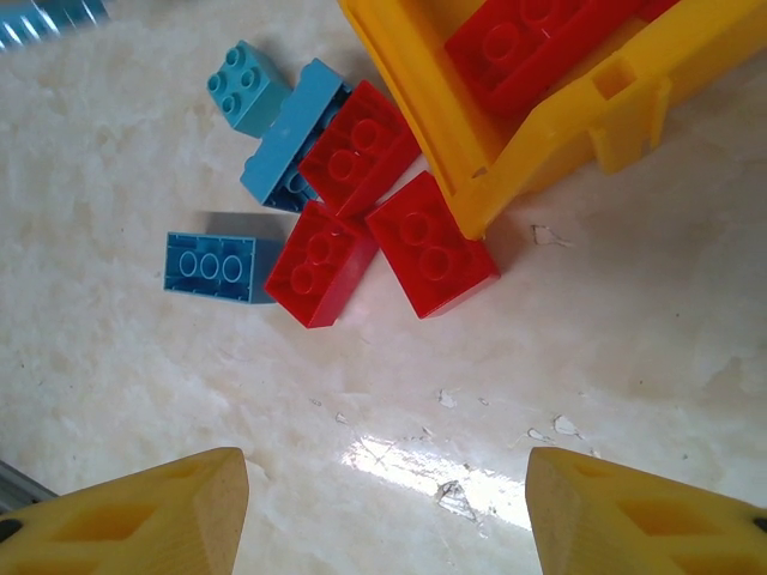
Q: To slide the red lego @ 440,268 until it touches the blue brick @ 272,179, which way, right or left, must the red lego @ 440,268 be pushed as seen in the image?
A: left
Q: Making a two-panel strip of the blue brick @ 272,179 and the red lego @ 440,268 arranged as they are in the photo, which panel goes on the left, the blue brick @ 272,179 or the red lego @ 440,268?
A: the blue brick
